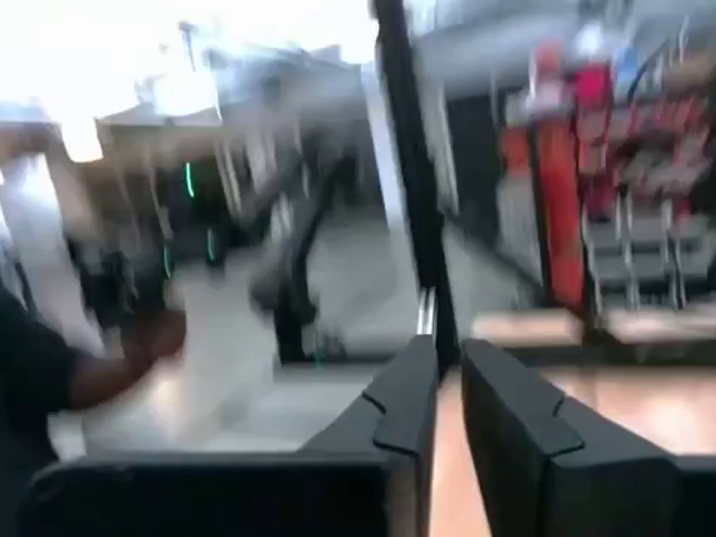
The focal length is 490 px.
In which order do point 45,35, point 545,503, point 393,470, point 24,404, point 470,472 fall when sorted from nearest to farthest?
1. point 393,470
2. point 545,503
3. point 470,472
4. point 24,404
5. point 45,35

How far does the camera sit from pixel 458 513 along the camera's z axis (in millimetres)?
421

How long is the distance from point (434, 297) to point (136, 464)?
1.924 ft

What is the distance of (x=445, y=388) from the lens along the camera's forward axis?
0.633 metres

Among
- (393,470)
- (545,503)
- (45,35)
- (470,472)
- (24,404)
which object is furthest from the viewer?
(45,35)

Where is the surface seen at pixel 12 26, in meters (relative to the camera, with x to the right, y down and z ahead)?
(-1.787, -1.261, 2.670)

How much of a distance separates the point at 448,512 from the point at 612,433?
0.419 meters

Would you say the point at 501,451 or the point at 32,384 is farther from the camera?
the point at 32,384

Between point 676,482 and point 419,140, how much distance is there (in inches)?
22.26

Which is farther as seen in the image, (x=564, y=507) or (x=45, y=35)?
(x=45, y=35)

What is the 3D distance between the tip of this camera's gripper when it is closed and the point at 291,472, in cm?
7.7

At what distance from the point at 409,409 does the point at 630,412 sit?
1.794ft

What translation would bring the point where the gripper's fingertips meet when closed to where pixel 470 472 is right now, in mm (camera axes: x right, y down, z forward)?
(94, 186, 368)

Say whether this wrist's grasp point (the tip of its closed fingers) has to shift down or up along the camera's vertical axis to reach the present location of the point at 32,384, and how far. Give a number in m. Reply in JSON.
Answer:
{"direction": "down", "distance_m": 0.106}

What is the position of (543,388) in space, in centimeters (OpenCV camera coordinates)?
(2.9, 1.9, 7.4)

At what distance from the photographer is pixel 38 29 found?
2.689m

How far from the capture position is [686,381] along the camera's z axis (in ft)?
1.779

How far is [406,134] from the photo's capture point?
57.2 centimetres

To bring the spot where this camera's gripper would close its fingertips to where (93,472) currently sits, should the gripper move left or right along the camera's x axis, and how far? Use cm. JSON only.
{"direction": "left", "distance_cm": 3.9}

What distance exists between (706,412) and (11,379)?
0.737 meters

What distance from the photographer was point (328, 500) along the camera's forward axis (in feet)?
0.118

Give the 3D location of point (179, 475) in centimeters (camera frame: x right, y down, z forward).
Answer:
(-1.3, 1.5, 3.6)

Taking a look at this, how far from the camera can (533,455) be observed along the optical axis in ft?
0.201

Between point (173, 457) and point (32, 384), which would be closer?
point (173, 457)

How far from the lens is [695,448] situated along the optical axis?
0.427 m

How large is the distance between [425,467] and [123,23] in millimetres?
3226

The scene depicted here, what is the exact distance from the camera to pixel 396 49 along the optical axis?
0.552 metres
